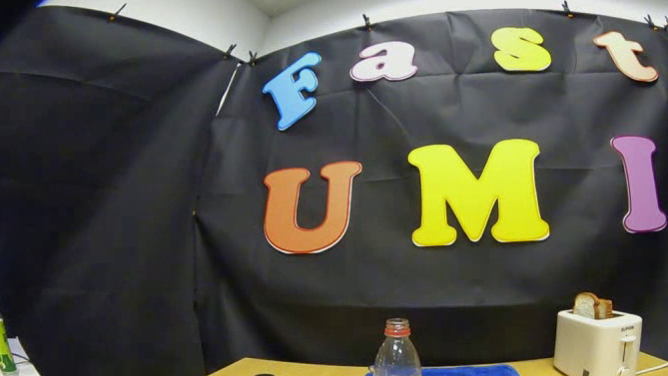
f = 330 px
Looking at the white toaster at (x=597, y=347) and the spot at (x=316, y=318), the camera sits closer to the white toaster at (x=597, y=347).
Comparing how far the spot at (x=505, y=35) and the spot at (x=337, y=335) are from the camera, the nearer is the spot at (x=337, y=335).
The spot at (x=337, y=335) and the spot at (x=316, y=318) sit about 2.9 inches from each other.
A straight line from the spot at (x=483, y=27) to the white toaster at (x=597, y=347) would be 45.0 inches long.
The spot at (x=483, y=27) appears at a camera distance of 36.4 inches.
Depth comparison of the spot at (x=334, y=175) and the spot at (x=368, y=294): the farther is the spot at (x=334, y=175).
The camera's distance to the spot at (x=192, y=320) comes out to 32.4 inches.
